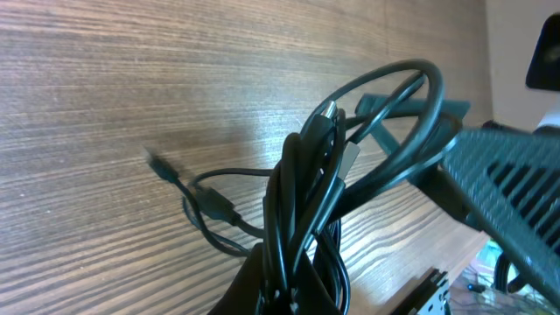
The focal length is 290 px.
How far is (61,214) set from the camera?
16.5cm

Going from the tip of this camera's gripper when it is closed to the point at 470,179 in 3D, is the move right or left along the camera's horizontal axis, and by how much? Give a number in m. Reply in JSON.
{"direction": "right", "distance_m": 0.066}

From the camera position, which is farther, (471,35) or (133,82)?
(471,35)

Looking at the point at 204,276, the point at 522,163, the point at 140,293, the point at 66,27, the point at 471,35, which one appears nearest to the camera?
the point at 522,163

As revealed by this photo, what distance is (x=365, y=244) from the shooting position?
35.2 centimetres

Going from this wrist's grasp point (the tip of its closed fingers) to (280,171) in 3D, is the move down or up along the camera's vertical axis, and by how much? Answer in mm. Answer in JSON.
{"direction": "up", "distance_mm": 29}

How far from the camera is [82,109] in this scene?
17.2 cm

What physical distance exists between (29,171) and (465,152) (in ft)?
0.695

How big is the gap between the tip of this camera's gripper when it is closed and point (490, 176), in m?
0.078

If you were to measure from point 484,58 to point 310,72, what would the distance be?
1.943ft

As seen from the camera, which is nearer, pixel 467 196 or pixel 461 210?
pixel 467 196

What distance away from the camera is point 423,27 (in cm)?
46.2

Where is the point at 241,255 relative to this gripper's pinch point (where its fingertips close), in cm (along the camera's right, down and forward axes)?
(-3.2, 4.9, 14.6)

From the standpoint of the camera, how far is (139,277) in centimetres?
19.1

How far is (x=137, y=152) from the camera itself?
0.191 metres

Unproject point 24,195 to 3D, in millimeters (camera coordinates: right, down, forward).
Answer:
(-141, 21, 155)

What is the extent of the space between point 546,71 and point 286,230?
175 mm

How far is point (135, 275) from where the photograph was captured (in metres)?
0.189

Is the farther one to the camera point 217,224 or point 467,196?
point 217,224

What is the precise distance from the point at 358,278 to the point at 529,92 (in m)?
0.629

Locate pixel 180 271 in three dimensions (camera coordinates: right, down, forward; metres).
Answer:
(-0.074, 0.084, 0.208)

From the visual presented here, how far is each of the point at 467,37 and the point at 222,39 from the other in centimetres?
58.7

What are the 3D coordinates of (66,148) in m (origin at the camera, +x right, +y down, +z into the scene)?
(-0.127, -0.006, 0.166)

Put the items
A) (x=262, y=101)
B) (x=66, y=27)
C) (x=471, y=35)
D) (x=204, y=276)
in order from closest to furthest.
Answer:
1. (x=66, y=27)
2. (x=204, y=276)
3. (x=262, y=101)
4. (x=471, y=35)

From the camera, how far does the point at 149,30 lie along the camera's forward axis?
197 mm

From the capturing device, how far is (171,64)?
20.6 centimetres

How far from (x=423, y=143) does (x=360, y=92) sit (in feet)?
0.855
